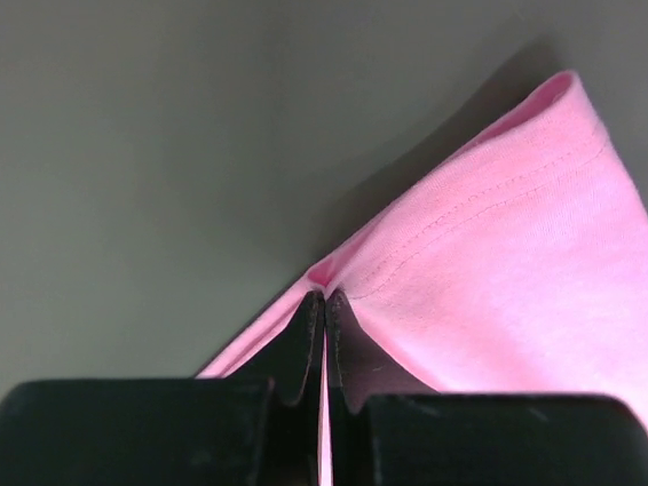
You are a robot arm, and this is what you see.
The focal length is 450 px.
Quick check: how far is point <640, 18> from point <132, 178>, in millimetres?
152 mm.
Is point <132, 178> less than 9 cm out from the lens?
No.
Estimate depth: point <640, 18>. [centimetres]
12.2 cm.
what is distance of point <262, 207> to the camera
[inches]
5.6 in.
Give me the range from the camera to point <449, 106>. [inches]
5.1 in.
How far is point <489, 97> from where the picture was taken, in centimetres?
13.0 cm.
